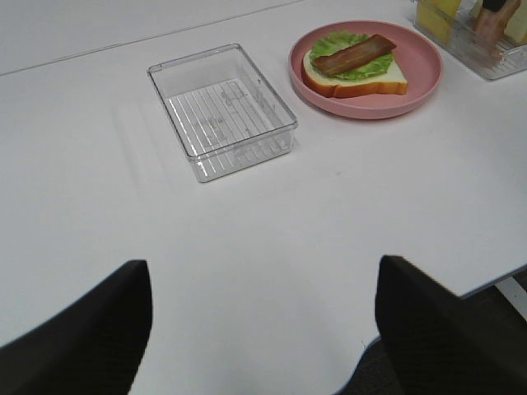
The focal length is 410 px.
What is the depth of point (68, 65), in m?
0.64
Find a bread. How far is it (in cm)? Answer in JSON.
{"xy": [390, 82], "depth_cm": 54.5}
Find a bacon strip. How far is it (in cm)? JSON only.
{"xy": [357, 55], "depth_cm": 57.1}
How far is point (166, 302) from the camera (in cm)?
37.8
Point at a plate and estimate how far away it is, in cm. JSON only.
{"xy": [417, 58], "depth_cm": 59.0}
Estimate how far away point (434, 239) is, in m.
0.41
